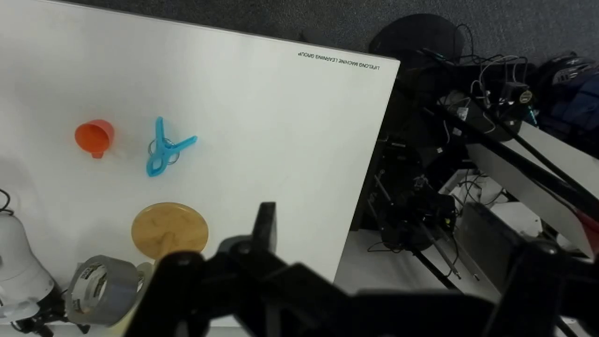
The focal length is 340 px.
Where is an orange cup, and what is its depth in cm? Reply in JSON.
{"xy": [94, 132], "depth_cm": 60.6}
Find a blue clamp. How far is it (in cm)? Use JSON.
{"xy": [167, 150], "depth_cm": 65.6}
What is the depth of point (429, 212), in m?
1.203
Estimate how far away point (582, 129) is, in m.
1.187
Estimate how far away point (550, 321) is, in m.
0.077
